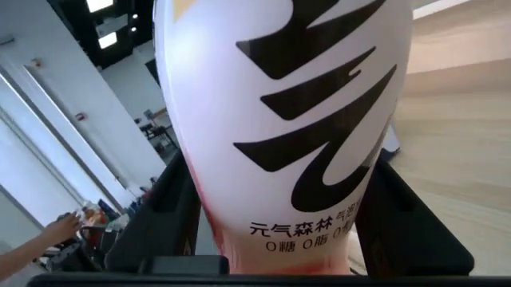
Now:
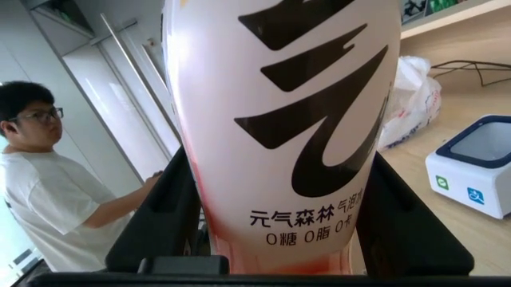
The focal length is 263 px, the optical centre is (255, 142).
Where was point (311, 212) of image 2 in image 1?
moved
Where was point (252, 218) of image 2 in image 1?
moved
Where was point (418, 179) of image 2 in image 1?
hidden
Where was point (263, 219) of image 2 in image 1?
moved
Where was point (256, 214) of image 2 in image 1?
moved
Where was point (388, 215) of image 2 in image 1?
on the gripper
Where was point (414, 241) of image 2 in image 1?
on the gripper
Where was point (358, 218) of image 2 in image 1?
on the gripper
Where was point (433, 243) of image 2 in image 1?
on the gripper
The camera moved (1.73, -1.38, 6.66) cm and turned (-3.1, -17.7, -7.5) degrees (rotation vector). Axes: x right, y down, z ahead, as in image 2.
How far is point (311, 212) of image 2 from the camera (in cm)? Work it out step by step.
Same point in image 1: it moved, so can't triangulate
Depth ≈ 7.5 cm
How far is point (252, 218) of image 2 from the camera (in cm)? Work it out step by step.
Same point in image 1: it moved, so can't triangulate
Depth ≈ 7.5 cm
